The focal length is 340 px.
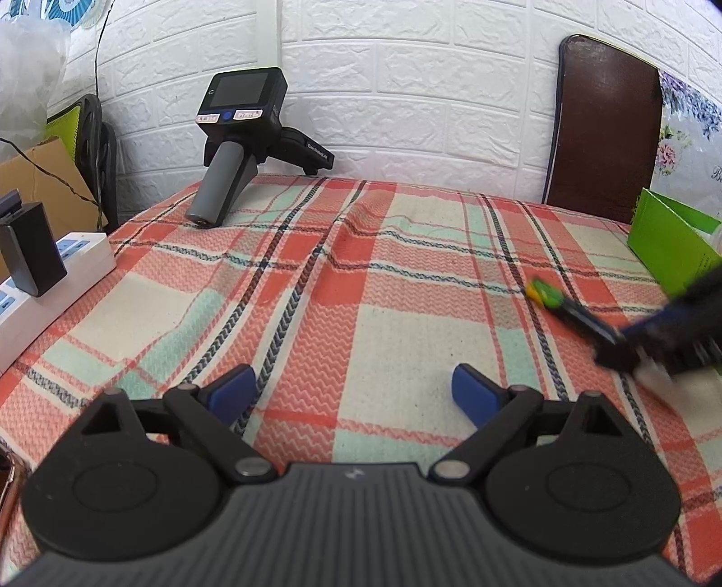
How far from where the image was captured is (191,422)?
7.4 cm

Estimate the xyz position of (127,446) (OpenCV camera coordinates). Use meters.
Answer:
(-0.051, 0.035, 0.058)

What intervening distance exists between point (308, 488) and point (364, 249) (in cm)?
20.3

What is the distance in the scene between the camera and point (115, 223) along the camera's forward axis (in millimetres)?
436

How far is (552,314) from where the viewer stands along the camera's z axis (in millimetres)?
190

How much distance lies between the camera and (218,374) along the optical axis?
0.151 metres

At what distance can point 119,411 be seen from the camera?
2.84 inches

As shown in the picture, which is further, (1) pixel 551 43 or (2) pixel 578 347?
(1) pixel 551 43

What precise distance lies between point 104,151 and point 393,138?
1.482 ft

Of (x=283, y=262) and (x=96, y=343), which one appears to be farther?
(x=283, y=262)

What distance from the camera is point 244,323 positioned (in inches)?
7.24

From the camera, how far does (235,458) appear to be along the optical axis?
6.2 centimetres

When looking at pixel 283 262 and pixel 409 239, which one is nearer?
pixel 283 262

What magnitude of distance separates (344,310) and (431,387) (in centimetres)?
6.7

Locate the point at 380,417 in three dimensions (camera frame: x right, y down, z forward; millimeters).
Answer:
(12, 52, 133)

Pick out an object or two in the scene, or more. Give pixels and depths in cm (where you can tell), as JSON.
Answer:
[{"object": "black adapter", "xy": [30, 258]}, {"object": "white power strip", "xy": [68, 267]}, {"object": "green box", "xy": [668, 244]}, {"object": "marker", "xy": [569, 307], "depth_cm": 17.5}, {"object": "plaid cloth", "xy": [361, 271], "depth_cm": 22.1}]

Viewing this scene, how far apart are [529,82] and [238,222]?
0.389 meters

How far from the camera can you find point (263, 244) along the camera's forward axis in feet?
0.840
